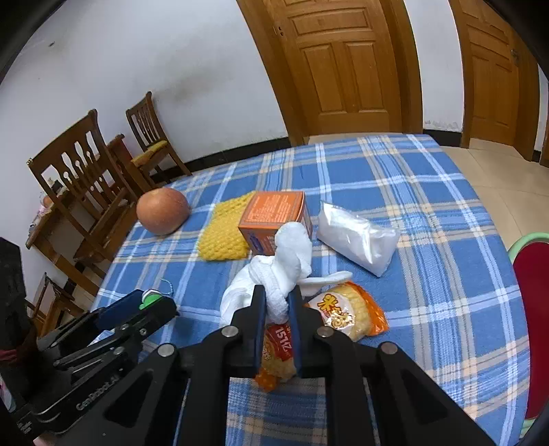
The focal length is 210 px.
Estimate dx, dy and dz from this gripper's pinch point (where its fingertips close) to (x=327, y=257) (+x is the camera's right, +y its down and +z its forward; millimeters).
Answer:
(43, -21, 46)

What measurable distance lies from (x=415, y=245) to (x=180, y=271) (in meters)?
0.240

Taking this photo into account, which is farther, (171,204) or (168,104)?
(168,104)

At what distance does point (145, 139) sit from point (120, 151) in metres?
0.713

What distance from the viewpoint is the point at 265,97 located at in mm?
1197

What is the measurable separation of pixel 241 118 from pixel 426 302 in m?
1.596

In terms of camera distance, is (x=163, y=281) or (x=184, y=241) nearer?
(x=163, y=281)

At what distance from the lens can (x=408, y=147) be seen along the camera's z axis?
0.772ft

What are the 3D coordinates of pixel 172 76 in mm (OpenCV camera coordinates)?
(-782, -1232, 1097)

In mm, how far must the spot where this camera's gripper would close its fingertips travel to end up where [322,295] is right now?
30

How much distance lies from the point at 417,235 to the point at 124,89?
7.287 ft

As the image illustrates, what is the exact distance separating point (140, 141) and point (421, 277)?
2.150m

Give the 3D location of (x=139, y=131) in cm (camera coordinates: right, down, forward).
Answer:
(-125.7, -99.3, 146.0)

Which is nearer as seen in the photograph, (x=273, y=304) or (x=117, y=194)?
(x=273, y=304)

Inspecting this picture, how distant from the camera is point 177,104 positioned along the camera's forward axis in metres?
1.298

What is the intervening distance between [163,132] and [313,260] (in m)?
1.833

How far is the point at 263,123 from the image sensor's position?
53.84 inches

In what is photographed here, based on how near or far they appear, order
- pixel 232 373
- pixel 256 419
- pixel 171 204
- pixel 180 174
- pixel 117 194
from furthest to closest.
1. pixel 180 174
2. pixel 117 194
3. pixel 171 204
4. pixel 256 419
5. pixel 232 373

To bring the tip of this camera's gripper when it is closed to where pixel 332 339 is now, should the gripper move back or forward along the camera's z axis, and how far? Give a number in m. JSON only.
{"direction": "back", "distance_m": 0.057}

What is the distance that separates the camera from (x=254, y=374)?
0.213ft

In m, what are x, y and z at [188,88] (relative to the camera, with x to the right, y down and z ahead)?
(-0.652, -1.125, 1.184)

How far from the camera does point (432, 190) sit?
0.177 metres

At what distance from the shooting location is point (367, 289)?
0.477 feet

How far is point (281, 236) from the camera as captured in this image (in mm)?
123

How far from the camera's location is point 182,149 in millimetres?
1653

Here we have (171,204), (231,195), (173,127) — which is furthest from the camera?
(173,127)

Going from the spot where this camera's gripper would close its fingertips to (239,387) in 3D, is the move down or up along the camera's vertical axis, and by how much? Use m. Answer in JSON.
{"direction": "down", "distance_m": 0.073}
